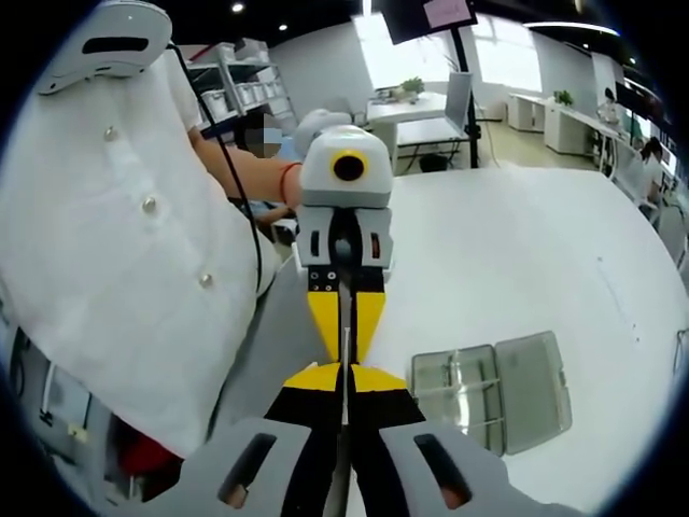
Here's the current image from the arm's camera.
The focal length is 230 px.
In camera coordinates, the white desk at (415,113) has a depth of 1659 millimeters.
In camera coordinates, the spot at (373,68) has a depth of 3074 millimeters.
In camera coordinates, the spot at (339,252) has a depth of 201 millimeters.
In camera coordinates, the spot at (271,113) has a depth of 2276 millimeters.
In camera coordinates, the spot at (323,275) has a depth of 171 millimeters.
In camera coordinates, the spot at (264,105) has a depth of 2044 millimeters.
